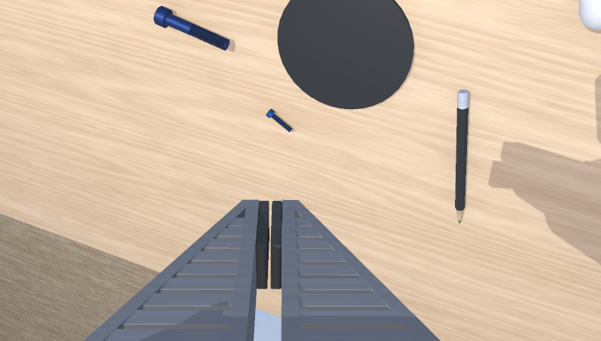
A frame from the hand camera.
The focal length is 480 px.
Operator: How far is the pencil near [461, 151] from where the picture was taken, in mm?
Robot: 375 millimeters.
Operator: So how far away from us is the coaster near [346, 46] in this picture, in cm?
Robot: 35.5 centimeters.
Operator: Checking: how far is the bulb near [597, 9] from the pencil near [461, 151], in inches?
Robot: 5.3 inches.
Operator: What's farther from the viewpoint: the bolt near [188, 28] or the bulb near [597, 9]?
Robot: The bolt.
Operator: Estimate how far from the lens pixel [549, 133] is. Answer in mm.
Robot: 351 millimeters.
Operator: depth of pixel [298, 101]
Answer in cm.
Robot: 40.5 centimeters.
